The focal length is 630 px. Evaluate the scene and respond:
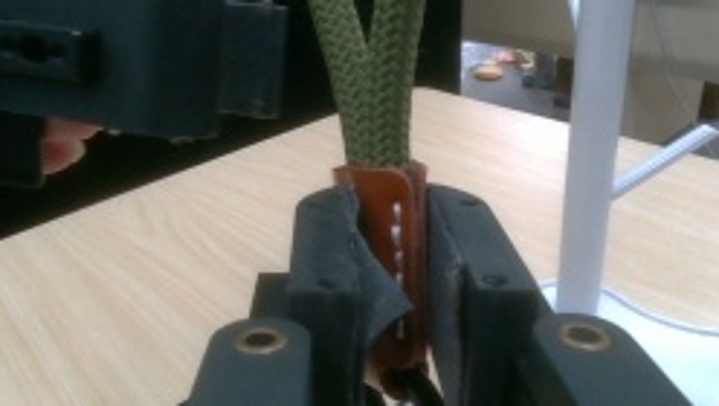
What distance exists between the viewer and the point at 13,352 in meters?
0.34

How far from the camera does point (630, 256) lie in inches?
15.16

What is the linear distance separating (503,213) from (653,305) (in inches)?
4.80

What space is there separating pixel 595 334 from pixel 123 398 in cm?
28.2

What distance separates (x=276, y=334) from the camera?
0.07 meters

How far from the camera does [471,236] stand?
0.290 ft

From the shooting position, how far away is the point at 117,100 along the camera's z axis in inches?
3.98

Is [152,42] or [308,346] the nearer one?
[308,346]

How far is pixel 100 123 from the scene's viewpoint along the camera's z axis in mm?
103

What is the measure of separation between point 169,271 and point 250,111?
0.953 ft

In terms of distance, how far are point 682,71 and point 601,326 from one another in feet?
5.65

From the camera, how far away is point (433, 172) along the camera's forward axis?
1.652 ft

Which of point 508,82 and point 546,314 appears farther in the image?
point 508,82

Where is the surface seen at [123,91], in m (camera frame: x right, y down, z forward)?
(-0.038, -0.018, 0.100)

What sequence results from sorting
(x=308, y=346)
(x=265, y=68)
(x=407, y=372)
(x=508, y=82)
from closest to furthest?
(x=308, y=346) < (x=407, y=372) < (x=265, y=68) < (x=508, y=82)

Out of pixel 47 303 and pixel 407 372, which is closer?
pixel 407 372

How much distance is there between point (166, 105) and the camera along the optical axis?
101 mm

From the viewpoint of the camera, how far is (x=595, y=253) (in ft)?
0.96

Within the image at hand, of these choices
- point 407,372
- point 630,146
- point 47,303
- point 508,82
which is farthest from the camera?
point 508,82

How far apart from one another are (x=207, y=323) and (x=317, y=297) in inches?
11.52

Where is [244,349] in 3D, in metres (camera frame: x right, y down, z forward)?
(-0.013, 0.016, 0.068)

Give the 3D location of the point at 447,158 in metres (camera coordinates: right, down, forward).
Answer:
(0.072, -0.037, 0.524)

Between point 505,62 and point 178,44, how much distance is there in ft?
8.91
